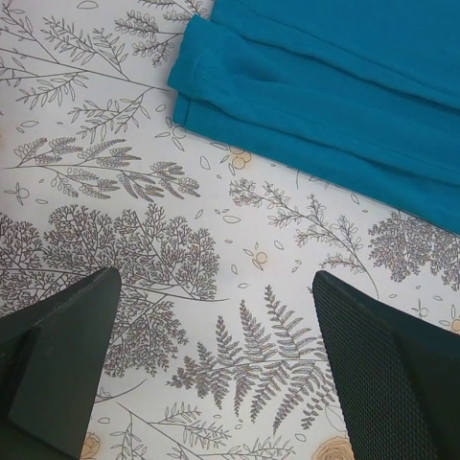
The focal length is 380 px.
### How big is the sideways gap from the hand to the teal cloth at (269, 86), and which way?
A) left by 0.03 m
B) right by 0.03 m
B)

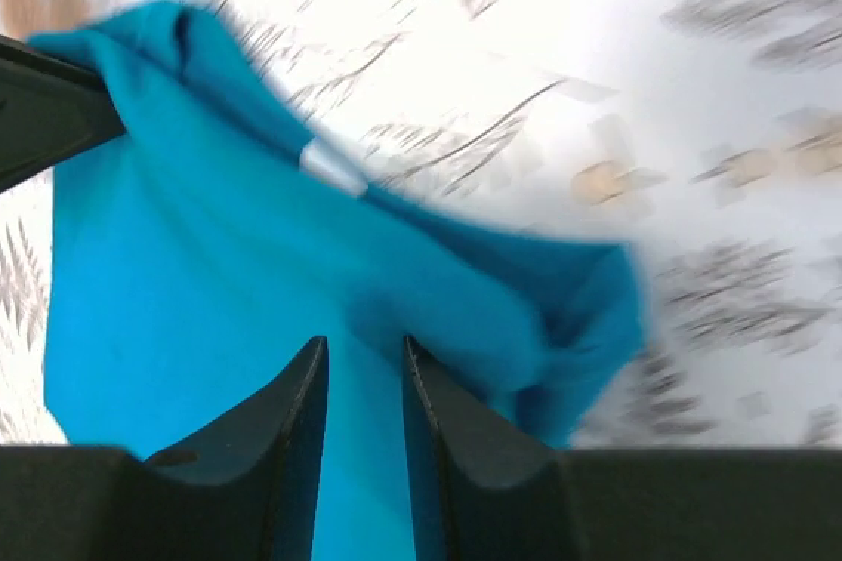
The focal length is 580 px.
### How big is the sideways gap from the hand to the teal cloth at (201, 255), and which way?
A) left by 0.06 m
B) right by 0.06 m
A)

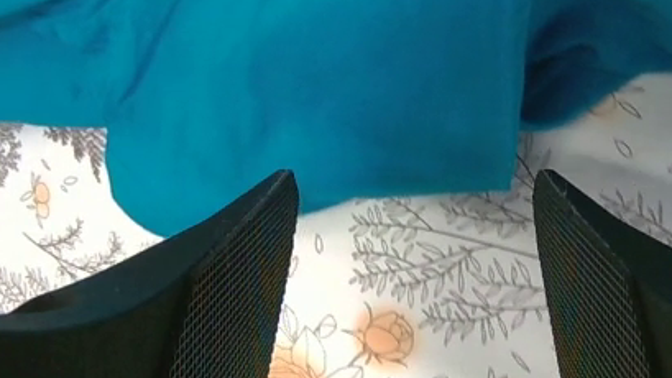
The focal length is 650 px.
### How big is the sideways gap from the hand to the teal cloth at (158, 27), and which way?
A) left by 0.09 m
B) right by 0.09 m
A)

